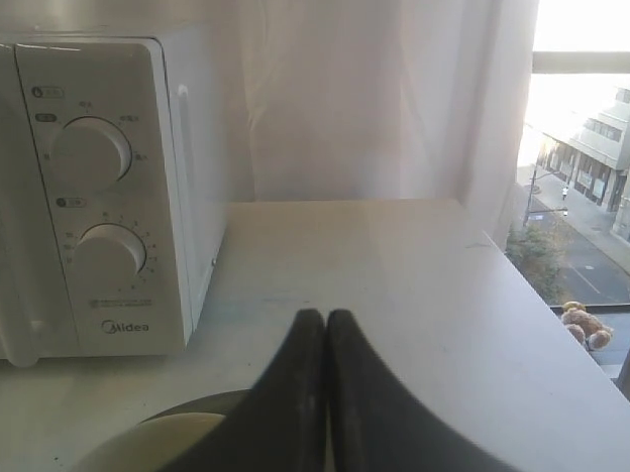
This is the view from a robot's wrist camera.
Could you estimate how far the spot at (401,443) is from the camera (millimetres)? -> 68 mm
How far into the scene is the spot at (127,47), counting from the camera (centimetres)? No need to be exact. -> 26 cm
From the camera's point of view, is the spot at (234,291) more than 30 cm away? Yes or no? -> yes
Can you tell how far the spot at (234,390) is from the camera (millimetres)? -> 361 mm
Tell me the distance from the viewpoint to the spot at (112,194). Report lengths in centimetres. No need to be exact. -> 31 cm
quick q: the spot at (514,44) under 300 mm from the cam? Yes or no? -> no
